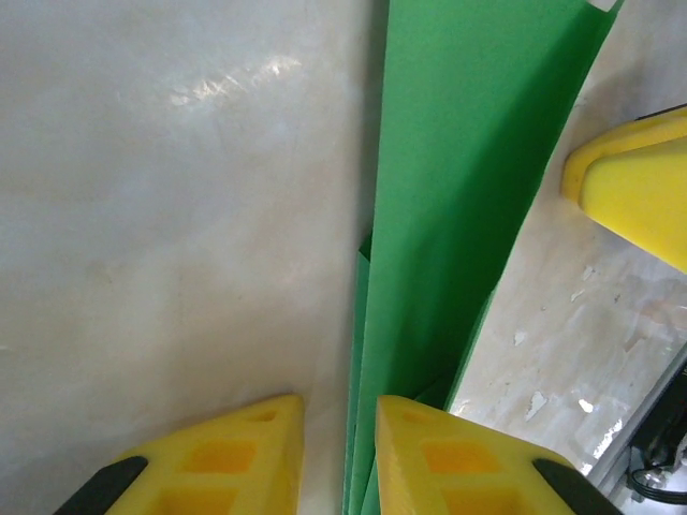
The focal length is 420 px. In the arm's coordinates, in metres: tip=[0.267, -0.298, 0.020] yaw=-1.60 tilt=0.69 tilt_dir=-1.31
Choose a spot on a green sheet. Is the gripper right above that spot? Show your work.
Green sheet: pixel (485, 75)
Where the gripper would land: (326, 404)
Gap right in the picture: about 0.040 m
Gap up in the picture: about 0.074 m
Picture right, in the arm's axes = (cos(yaw), sin(yaw)) = (cos(-1.60), sin(-1.60)) = (-0.029, -1.000)
Picture up, in the arm's axes = (-sin(yaw), cos(yaw)) = (1.000, -0.029)
Move = gap right * picture right + gap up * picture up = 0.040 * (-0.029, -1.000) + 0.074 * (1.000, -0.029) = (0.073, -0.042) m
Target = tip + move = (0.267, -0.298) + (0.073, -0.042) = (0.340, -0.340) m
Distance to move = sqrt(0.073^2 + (-0.042)^2) = 0.084 m
Lined up (within 0.02 m)? 0.084 >= 0.02, so no
